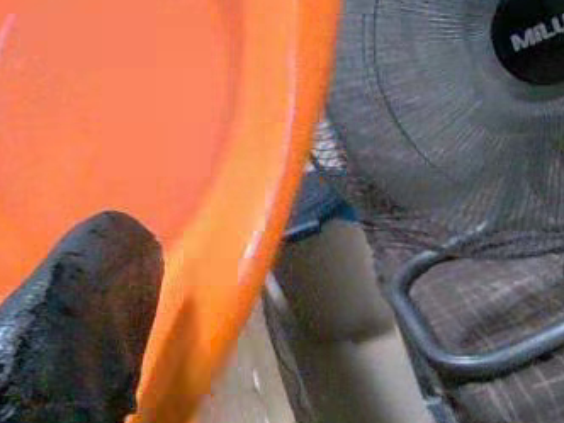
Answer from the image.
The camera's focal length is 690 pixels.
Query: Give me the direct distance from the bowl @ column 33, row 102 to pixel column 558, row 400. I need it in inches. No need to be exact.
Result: Around 23in, point to point.
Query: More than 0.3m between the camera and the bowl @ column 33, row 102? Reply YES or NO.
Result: NO
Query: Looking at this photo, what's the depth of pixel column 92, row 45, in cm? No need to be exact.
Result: About 14cm from the camera.
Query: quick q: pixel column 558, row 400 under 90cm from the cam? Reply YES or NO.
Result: YES
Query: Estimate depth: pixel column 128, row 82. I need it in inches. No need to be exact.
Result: The camera is 5in from pixel column 128, row 82.
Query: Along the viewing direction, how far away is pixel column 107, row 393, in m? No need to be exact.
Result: Depth: 0.08m.
